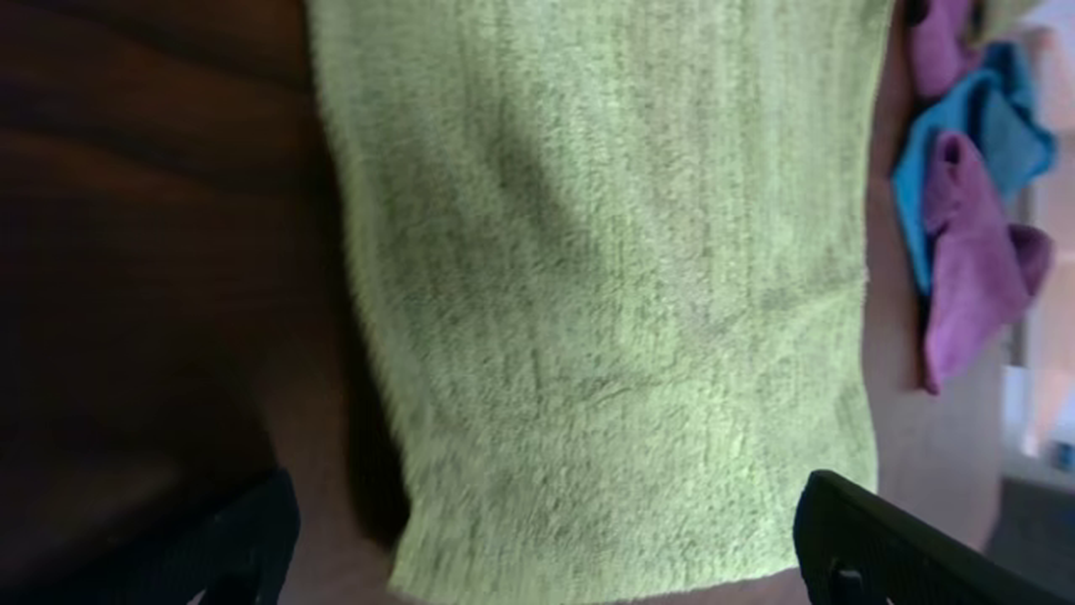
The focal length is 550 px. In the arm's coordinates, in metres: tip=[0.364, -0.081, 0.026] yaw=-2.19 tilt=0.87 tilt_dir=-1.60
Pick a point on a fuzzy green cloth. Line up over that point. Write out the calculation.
Fuzzy green cloth: pixel (598, 150)
Where the gripper would land: (432, 456)
Gap right in the image ≈ 0.055 m
Gap up in the image ≈ 0.077 m
Image right, in the arm's axes = (cos(yaw), sin(yaw)) = (cos(-2.19), sin(-2.19)) = (-0.580, -0.814)
Image up, in the arm's axes = (-sin(yaw), cos(yaw)) = (0.814, -0.580)
Move = gap right · image right + gap up · image up = 0.055 · (-0.580, -0.814) + 0.077 · (0.814, -0.580) = (0.031, -0.089) m
Goal = tip + move = (0.364, -0.081) + (0.031, -0.089) = (0.395, -0.170) m
Length of the move = √(0.031² + (-0.089)²) = 0.094 m
Already lined up (within 0.02 m)? 0.094 ≥ 0.02, so no
